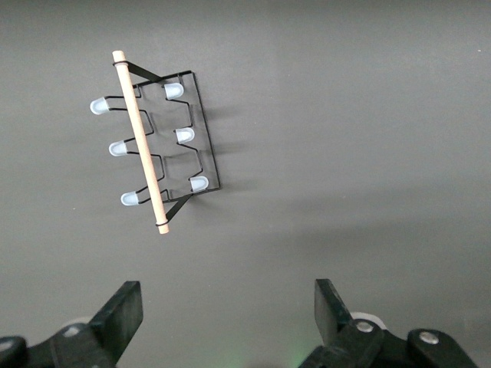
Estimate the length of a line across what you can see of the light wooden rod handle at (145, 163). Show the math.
Actual span ≈ 24.6 cm
Edges: (117, 51), (164, 233)
Span in the image = √((164 - 117)² + (233 - 51)²) = 188 px
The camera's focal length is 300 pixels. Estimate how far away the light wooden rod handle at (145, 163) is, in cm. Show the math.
Distance = focal length · actual span / span in the image = 300 · 24.6 / 188 = 39.3 cm
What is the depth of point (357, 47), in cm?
53.5
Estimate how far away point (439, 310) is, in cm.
63.3
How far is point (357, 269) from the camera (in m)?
0.616
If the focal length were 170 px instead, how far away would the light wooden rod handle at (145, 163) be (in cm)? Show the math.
Distance = focal length · actual span / span in the image = 170 · 24.6 / 188 = 22.2 cm
